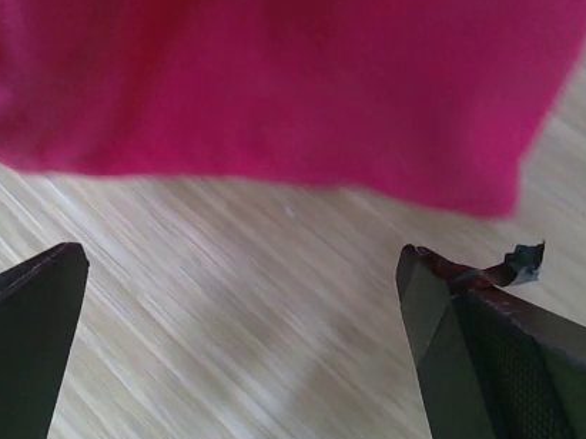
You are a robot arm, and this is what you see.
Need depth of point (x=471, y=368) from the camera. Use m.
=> around 0.106 m
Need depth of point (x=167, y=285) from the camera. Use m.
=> around 0.226 m
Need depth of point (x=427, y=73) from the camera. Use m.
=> around 0.215 m
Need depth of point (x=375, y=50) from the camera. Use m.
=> around 0.221 m
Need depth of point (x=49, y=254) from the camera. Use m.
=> around 0.134 m
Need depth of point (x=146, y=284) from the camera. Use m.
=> around 0.228 m
